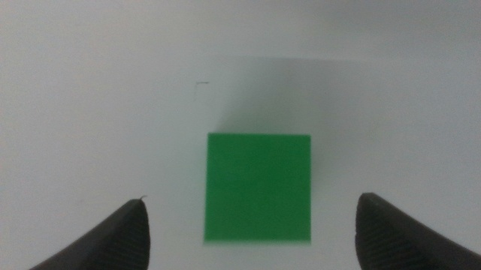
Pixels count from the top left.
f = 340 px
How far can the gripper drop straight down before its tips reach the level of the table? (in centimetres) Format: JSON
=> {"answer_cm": 8.5}
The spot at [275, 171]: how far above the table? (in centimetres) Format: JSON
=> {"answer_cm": 5.4}
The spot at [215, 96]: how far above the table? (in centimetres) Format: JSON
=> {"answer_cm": 0.0}
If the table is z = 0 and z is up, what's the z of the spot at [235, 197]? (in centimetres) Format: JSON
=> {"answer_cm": 5.4}
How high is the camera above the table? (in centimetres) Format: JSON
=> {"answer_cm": 20.5}
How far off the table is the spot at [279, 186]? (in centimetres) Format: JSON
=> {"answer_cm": 5.4}
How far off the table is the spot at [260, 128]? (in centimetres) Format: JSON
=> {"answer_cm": 0.0}
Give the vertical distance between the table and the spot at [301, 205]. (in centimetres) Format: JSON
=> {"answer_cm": 5.3}
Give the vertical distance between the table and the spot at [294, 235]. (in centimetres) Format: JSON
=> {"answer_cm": 5.4}
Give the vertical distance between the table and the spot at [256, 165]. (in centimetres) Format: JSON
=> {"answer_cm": 5.4}
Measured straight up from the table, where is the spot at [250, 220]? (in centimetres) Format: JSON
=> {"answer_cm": 5.4}
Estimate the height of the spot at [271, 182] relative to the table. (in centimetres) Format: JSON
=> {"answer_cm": 5.4}
